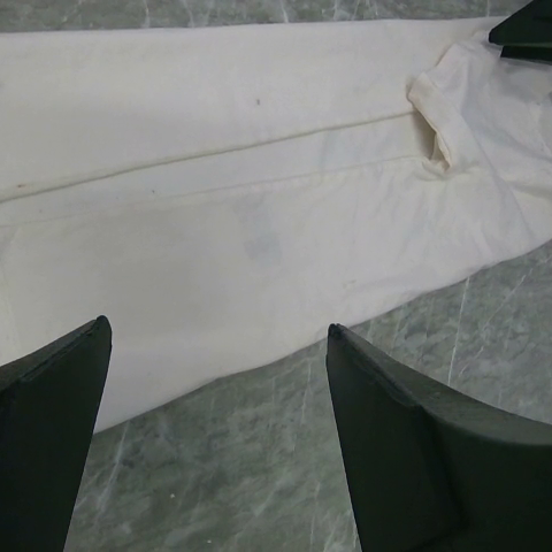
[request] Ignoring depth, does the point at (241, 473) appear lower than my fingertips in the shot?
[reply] yes
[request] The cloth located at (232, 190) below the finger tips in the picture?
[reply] no
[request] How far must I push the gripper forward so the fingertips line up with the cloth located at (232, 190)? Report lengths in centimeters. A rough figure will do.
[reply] 19
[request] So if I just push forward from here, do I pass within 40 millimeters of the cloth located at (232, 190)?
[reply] no
